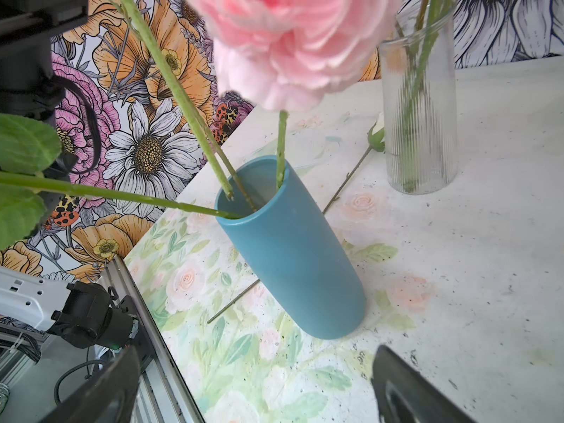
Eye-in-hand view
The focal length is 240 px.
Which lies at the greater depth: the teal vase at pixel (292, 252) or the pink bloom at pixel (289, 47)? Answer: It's the teal vase.
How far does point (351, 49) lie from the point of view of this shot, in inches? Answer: It's roughly 2.8in from the lens.
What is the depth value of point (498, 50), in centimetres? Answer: Maybe 48.2cm.
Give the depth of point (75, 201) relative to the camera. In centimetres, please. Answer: Somewhere near 57.3cm.
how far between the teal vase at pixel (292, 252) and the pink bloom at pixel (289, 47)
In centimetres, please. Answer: Somewhere around 14.1cm.
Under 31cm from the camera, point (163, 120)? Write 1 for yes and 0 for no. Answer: 0
